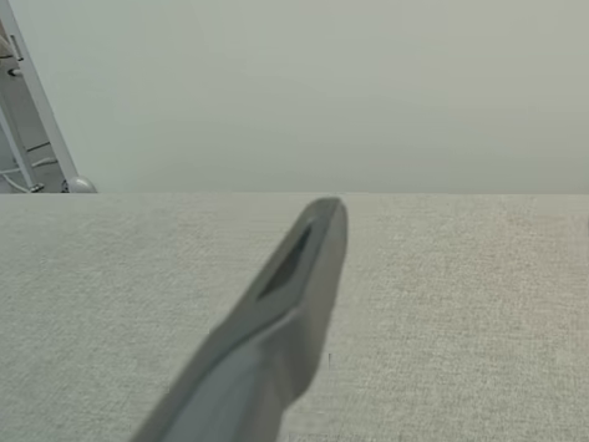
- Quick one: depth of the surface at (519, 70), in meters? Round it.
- around 0.59 m
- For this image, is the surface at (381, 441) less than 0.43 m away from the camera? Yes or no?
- yes
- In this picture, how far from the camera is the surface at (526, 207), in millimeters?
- around 442 mm
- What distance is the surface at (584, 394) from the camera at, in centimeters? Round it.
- around 27 cm
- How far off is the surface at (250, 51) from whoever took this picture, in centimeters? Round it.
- around 73 cm
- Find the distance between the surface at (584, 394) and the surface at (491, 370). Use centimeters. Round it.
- around 5 cm
